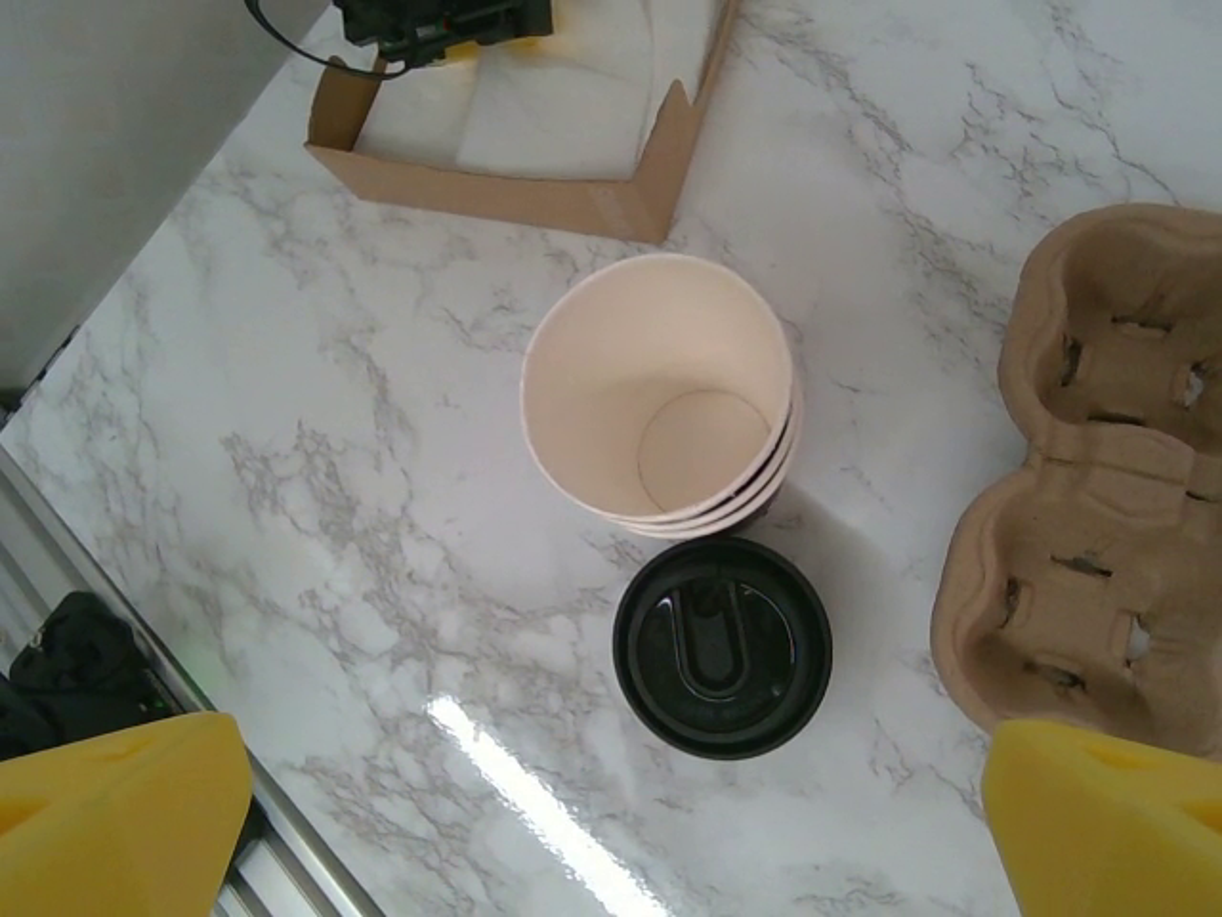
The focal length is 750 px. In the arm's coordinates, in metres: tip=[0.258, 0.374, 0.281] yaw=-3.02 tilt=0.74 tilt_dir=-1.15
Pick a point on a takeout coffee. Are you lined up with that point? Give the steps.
Takeout coffee: pixel (724, 648)
Going straight down, the gripper lands at: (761, 700)
Gap right in the picture: about -0.013 m
Gap up in the picture: about 0.020 m
Picture right, in the arm's axes = (cos(yaw), sin(yaw)) = (cos(-3.02), sin(-3.02)) = (-0.993, -0.121)
Picture up, in the arm's axes = (-sin(yaw), cos(yaw)) = (0.121, -0.993)
Move = gap right * picture right + gap up * picture up = -0.013 * (-0.993, -0.121) + 0.020 * (0.121, -0.993) = (0.015, -0.018) m
Goal = tip + move = (0.258, 0.374) + (0.015, -0.018) = (0.273, 0.356) m
Length of the move = sqrt(0.015^2 + (-0.018)^2) = 0.023 m
Lined up (within 0.02 m)? 0.023 >= 0.02, so no
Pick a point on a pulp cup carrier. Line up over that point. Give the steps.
Pulp cup carrier: pixel (1119, 476)
Going straight down, the gripper lands at: (761, 700)
Gap right in the picture: about 0.134 m
Gap up in the picture: about 0.079 m
Picture right, in the arm's axes = (cos(yaw), sin(yaw)) = (cos(-3.02), sin(-3.02)) = (-0.993, -0.121)
Picture up, in the arm's axes = (-sin(yaw), cos(yaw)) = (0.121, -0.993)
Move = gap right * picture right + gap up * picture up = 0.134 * (-0.993, -0.121) + 0.079 * (0.121, -0.993) = (-0.124, -0.095) m
Goal = tip + move = (0.258, 0.374) + (-0.124, -0.095) = (0.134, 0.279) m
Length of the move = sqrt((-0.124)^2 + (-0.095)^2) = 0.156 m
Lined up already (within 0.02 m)? 0.156 >= 0.02, so no
